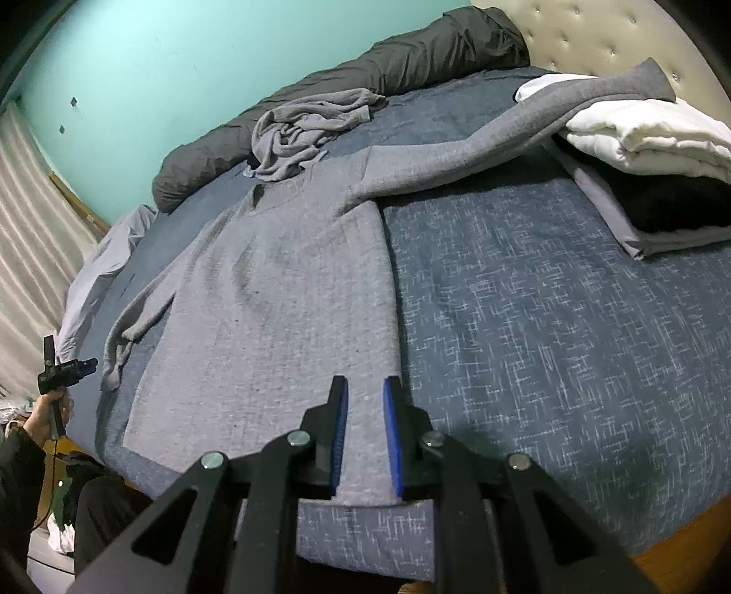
Can you tell if the surface at [381, 103] is closer to the camera than the surface at [481, 409]?
[A] Yes [B] No
B

How far does the camera sit from the blue crosshatch bedspread near [548, 343]?
[A] 805 mm [B] 376 mm [C] 175 mm [D] 1725 mm
C

Which is nearer to the camera, would you say: the surface at [325, 241] or the surface at [395, 99]?
[A] the surface at [395, 99] [B] the surface at [325, 241]
B

Find the distance between the surface at [474, 337] and the blue crosshatch bedspread near [548, 343].
[A] 95 mm [B] 150 mm [C] 60 mm
C

